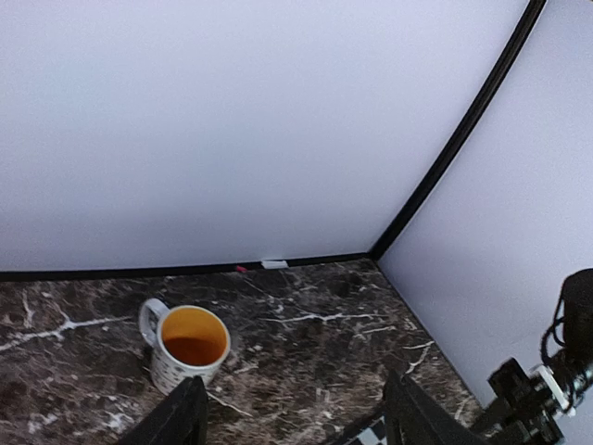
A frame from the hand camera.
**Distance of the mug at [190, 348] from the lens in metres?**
0.414

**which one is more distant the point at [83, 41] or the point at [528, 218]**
point at [528, 218]

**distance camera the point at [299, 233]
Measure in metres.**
0.707

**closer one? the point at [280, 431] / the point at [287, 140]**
point at [280, 431]

